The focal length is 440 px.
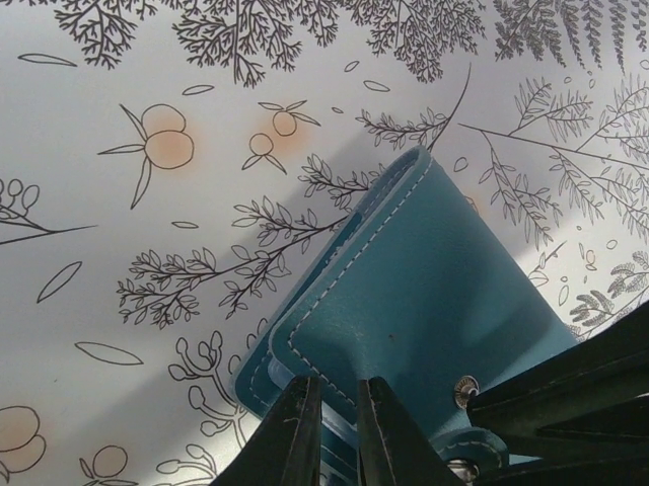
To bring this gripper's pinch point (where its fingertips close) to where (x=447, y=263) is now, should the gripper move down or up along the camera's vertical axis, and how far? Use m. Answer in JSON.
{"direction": "up", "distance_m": 0.029}

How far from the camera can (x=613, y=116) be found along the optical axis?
18.7 cm

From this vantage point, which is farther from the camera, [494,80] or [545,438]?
[494,80]

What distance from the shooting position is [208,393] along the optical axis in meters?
0.105

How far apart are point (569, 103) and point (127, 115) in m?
0.163

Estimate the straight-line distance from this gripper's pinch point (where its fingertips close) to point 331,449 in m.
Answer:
0.024

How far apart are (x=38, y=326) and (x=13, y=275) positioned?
0.037ft

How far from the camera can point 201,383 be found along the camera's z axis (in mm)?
104

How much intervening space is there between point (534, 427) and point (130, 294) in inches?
3.80

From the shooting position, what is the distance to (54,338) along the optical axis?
9.1cm

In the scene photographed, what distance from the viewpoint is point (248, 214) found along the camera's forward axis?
0.111m

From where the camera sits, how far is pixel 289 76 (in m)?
0.117

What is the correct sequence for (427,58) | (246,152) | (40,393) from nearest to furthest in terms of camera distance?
(40,393), (246,152), (427,58)

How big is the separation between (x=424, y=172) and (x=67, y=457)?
103mm

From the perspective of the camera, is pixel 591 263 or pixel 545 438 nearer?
pixel 545 438

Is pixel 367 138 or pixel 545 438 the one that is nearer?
pixel 545 438

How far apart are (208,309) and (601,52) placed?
0.636 ft

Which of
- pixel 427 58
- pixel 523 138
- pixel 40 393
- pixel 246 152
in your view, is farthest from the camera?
pixel 523 138

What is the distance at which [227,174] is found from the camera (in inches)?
4.26

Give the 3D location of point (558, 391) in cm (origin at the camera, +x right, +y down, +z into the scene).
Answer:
(4.9, 3.1, 9.0)

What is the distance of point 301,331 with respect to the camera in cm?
9.4

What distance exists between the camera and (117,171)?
3.81 inches

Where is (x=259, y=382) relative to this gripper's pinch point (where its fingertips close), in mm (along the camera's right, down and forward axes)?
(-19, -1, 9)

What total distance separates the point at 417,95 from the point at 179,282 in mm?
90

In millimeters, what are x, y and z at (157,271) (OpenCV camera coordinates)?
(-38, 7, 100)

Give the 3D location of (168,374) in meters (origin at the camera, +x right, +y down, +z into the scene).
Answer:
(-0.036, 0.030, 0.101)

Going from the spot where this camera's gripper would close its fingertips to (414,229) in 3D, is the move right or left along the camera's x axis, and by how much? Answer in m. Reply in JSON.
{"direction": "right", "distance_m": 0.019}
